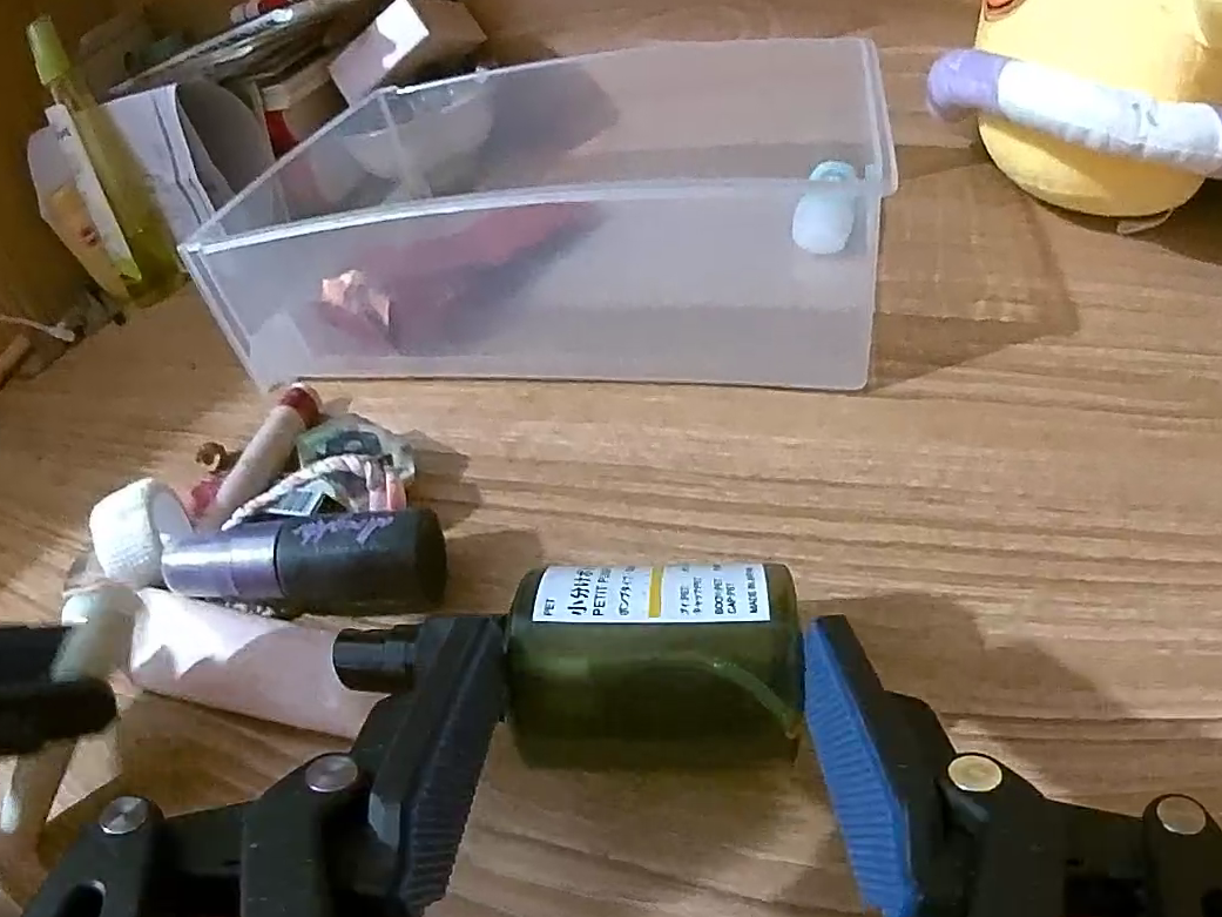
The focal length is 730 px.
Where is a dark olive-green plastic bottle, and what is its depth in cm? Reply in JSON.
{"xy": [629, 663], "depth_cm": 11.8}
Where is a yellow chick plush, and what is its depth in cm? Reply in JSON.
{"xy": [1118, 22], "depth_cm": 18.7}
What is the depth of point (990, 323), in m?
0.236
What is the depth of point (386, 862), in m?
0.066
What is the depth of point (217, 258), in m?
0.236
